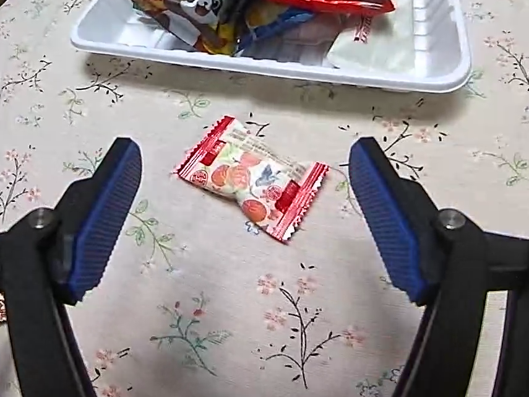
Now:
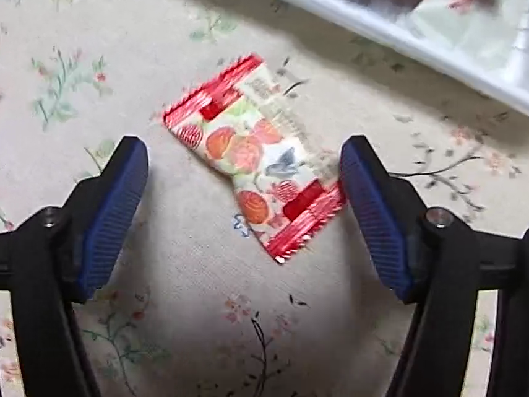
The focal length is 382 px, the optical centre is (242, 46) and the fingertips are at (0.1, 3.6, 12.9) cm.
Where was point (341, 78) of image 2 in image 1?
[293, 115]
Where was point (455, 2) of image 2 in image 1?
[357, 36]
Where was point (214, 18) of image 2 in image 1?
[192, 100]
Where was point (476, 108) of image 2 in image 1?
[398, 103]
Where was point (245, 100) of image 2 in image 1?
[229, 145]
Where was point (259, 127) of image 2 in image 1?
[243, 158]
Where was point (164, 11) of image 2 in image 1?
[155, 104]
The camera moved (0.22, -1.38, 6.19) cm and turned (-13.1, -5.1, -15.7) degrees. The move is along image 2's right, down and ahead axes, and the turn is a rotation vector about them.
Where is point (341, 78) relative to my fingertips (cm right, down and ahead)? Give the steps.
Match in image 1: (293, 115)
Lens distortion: small
Without the rotation = (293, 115) rotated by (13.1, 5.1, 15.7) degrees = (318, 44)
Disparity in y = 44 - 78 = -34 px
Pixels from centre = 44 - 46 = -2 px
Depth = (focal length * move down - pixels from centre * move ahead) / disparity = (382 * (-1.38) - (-2) * 6.19) / (-34) = (-527.16 - (-12.38)) / (-34) = -514.78 / (-34) = 15.1 cm
Right of the camera = (x - centre x) * depth / focal length = (341 - 242) * 15.1 / 382 = 3.9 cm
Down from the camera = (y - centre y) * depth / focal length = (78 - 46) * 15.1 / 382 = 1.3 cm
From the fingertips = (right, down, depth) - fingertips = (3.9, 1.3, 15.1) - (0.1, 3.6, 12.9) = (3.8, -2.3, 2.2) cm
If I closed now, would that point be between the fingertips? no
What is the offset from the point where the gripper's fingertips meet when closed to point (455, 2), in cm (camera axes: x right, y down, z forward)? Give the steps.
Match in image 1: (357, 36)
Lens distortion: too large to triangulate
Depth: about 13.7 cm
Right of the camera: about 8.7 cm
Down from the camera: about -1.8 cm
From the fingertips = (right, down, depth) - fingertips = (8.7, -1.8, 13.7) - (0.1, 3.6, 12.9) = (8.6, -5.4, 0.8) cm
If I closed now, would that point be between the fingertips? no
